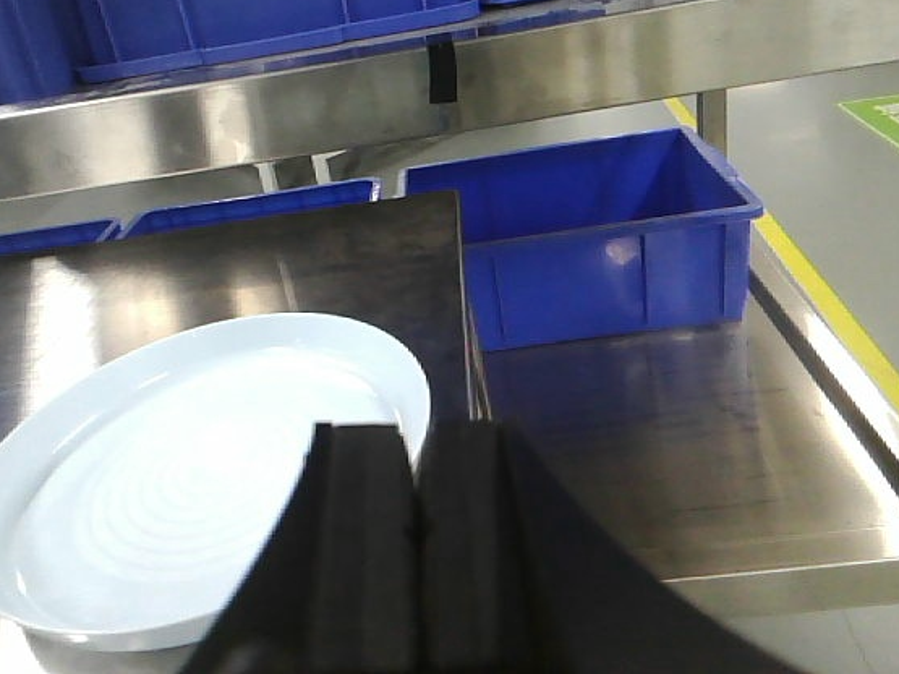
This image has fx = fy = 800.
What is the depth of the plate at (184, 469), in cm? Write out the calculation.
True size ≈ 18.1 cm
Edge pixels: (6, 617), (362, 323)
Apparent size = √((362 - 6)² + (617 - 323)²) = 462 px
Distance from the camera = focal length × true size / apparent size = 800 × 18.1 / 462 = 31.3 cm
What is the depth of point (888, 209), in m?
2.061
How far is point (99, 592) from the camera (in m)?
0.291
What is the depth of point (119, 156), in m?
0.560
